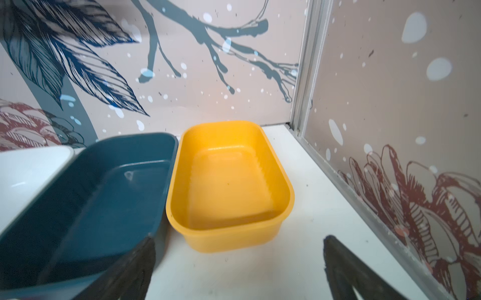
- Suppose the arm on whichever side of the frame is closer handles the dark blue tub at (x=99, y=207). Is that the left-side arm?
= yes
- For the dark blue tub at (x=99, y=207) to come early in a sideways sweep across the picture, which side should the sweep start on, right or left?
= left
